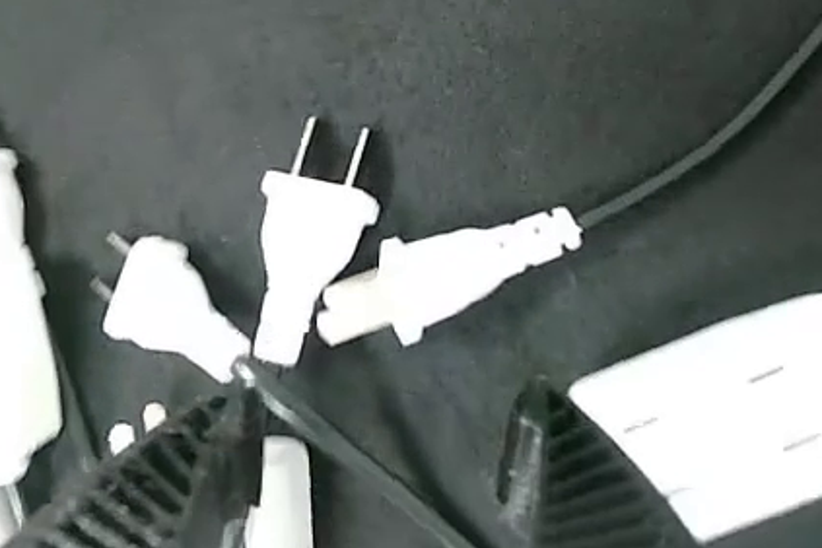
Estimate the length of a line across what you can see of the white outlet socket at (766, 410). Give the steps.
True size ≈ 3.1 cm
Endpoints: (730, 320), (804, 502)
Size in the image = √((804 - 730)² + (502 - 320)²) = 196 px
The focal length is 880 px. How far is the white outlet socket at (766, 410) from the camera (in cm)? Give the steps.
Distance = focal length · true size / size in the image = 880 · 3.1 / 196 = 13.9 cm
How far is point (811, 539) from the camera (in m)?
0.158
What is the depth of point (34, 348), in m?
0.218
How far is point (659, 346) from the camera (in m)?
0.164
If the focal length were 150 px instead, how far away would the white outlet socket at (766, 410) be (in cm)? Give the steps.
Distance = focal length · true size / size in the image = 150 · 3.1 / 196 = 2.4 cm
